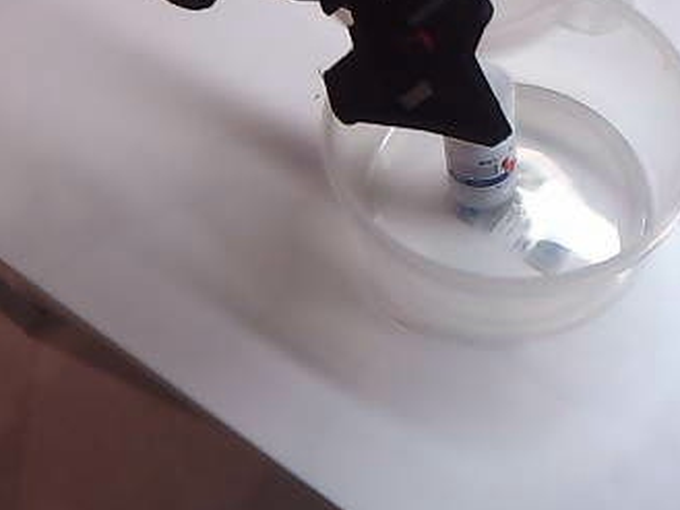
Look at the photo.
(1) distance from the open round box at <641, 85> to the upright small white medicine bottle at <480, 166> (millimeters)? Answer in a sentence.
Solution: Measured in 3D, the distance from the open round box at <641, 85> to the upright small white medicine bottle at <480, 166> is 104 mm.
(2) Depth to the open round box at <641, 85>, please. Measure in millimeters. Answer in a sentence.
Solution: Looking through the camera, the open round box at <641, 85> is about 443 mm away.
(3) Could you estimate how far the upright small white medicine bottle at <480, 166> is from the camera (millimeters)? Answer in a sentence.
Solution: From where the picture was taken, the upright small white medicine bottle at <480, 166> is about 404 mm away.
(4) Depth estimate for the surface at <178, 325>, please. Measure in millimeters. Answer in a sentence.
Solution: The distance from the camera to the surface at <178, 325> comes out to 442 mm.
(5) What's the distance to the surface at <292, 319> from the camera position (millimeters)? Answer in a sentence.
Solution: The camera is separated from the surface at <292, 319> by 435 mm.
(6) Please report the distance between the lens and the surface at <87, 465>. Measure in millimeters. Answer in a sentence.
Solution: In camera coordinates, the surface at <87, 465> has a depth of 1201 mm.
